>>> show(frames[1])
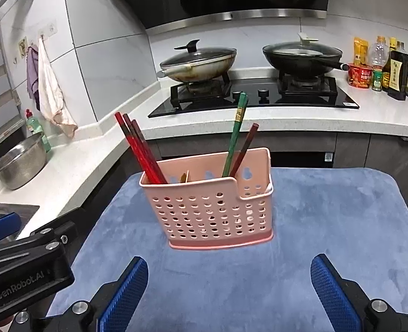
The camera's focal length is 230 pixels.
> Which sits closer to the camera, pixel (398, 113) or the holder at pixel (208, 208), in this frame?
the holder at pixel (208, 208)
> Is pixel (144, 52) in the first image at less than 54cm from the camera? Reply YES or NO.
NO
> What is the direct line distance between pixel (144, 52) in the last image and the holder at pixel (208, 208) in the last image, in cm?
108.4cm
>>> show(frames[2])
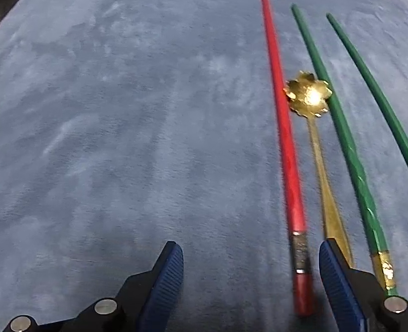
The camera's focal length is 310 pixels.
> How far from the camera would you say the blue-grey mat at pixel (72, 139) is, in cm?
17.2cm
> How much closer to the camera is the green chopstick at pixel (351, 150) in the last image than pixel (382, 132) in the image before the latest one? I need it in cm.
39.9cm
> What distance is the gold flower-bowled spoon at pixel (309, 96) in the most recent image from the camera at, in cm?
16.7cm
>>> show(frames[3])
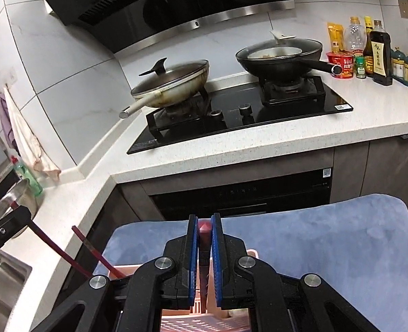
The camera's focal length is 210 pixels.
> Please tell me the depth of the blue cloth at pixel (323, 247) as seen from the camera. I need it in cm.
30.4cm
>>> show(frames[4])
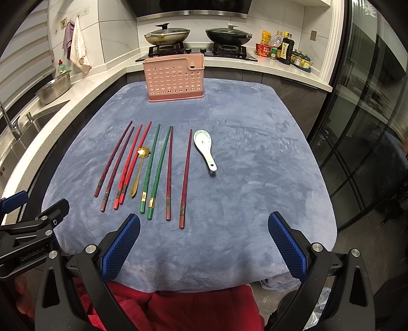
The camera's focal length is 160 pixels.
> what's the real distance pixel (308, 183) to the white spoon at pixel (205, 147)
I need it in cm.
23.8cm
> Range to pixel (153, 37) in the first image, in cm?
112.9cm
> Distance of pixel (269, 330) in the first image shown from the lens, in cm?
23.9cm
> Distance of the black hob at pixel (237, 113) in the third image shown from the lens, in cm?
68.5cm
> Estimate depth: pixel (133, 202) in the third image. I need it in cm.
73.0cm
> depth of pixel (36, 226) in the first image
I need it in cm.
43.9cm
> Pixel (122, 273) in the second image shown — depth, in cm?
13.8cm
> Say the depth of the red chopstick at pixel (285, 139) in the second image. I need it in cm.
16.4cm
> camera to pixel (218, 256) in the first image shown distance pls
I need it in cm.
36.2cm
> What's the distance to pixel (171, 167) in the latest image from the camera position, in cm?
30.9cm
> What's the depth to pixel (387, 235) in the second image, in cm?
13.8cm
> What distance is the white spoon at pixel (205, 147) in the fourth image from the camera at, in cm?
32.9cm
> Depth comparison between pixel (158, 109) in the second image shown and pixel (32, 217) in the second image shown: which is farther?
pixel (158, 109) in the second image shown
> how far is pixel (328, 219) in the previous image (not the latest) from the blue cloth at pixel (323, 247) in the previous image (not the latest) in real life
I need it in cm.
6.1cm
